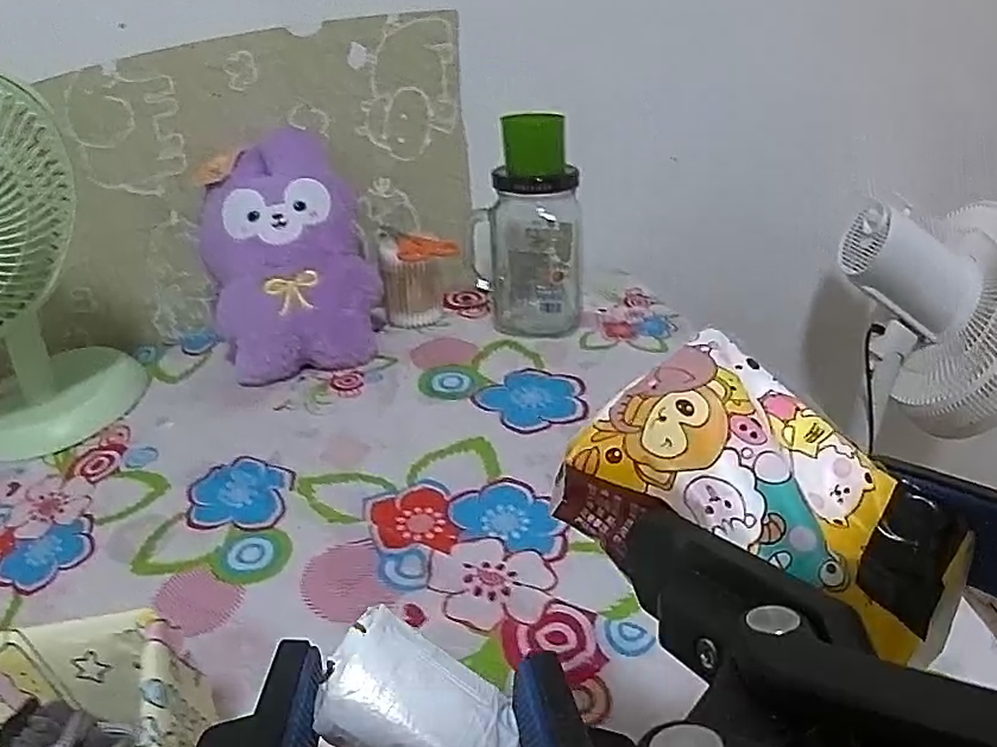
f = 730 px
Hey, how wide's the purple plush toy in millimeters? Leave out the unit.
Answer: 130
